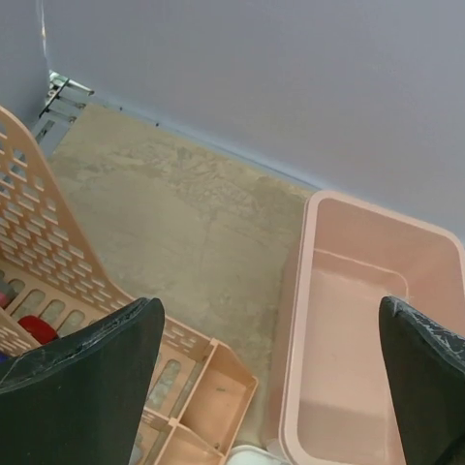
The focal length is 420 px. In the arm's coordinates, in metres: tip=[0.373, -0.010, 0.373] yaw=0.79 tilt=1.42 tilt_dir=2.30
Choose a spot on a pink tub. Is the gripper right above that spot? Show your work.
Pink tub: at (368, 254)
Spot straight below the gripper: (170, 424)
Error right in the picture ≈ 0.229 m
Error up in the picture ≈ 0.229 m
Picture right, in the arm's axes = (cos(yaw), sin(yaw)) = (cos(0.79), sin(0.79)) = (0.704, 0.710)
Picture up, in the arm's axes = (-sin(yaw), cos(yaw)) = (-0.710, 0.704)
Move = error right · picture right + error up · picture up = 0.229 · (0.704, 0.710) + 0.229 · (-0.710, 0.704) = (-0.001, 0.324) m
Goal = tip + move = (0.373, -0.010) + (-0.001, 0.324) = (0.372, 0.314) m
Distance to move = √((-0.001)² + 0.324²) = 0.324 m
Lined up (within 0.02 m)? 0.324 ≥ 0.02, so no
